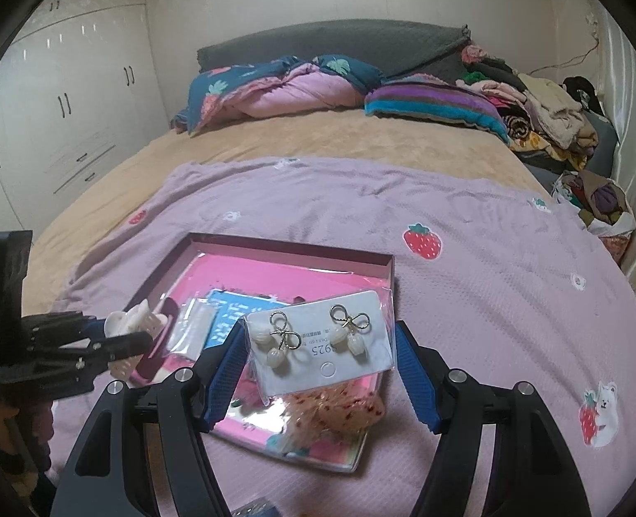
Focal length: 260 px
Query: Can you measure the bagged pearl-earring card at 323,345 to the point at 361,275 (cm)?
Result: 20.1 centimeters
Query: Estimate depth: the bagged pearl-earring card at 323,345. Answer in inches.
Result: 4.4 inches
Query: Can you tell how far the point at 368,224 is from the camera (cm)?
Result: 37.1 centimeters
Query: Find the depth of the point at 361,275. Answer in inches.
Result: 12.1 inches
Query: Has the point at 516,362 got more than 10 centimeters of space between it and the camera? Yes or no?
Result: yes
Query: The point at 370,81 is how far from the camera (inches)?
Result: 37.1 inches
